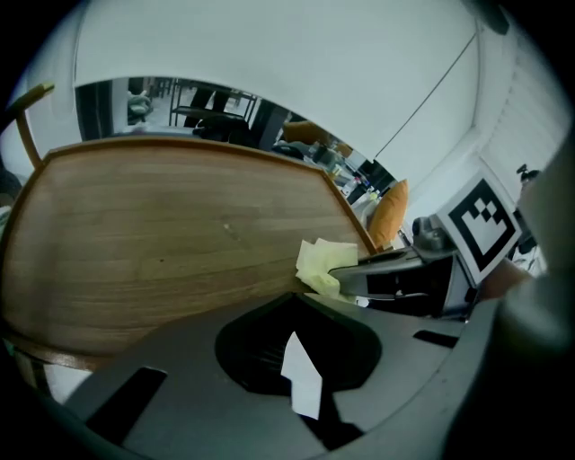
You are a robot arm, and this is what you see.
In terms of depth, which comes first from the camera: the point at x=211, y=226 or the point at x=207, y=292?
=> the point at x=207, y=292
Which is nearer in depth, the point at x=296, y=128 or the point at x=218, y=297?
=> the point at x=218, y=297
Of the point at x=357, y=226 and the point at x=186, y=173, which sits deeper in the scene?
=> the point at x=357, y=226
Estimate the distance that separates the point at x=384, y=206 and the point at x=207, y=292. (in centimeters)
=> 94.2 centimeters
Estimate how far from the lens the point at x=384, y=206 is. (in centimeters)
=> 74.6 centimeters
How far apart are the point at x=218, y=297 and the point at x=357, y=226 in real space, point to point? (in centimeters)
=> 27.6 centimeters
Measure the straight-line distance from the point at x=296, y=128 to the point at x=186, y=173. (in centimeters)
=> 155.3 centimeters
